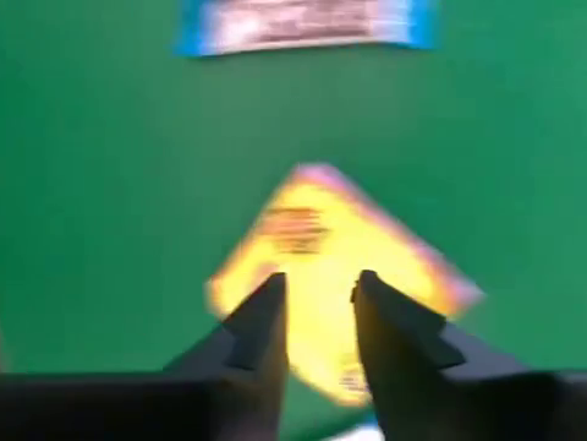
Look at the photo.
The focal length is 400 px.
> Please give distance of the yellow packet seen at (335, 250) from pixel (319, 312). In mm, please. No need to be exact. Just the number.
29
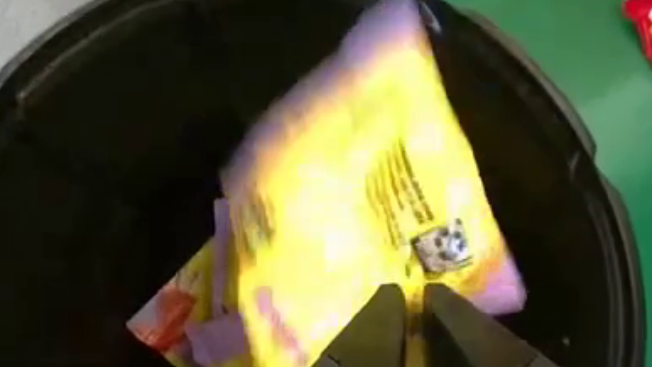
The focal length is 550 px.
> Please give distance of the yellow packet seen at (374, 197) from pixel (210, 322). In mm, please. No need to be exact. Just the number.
123
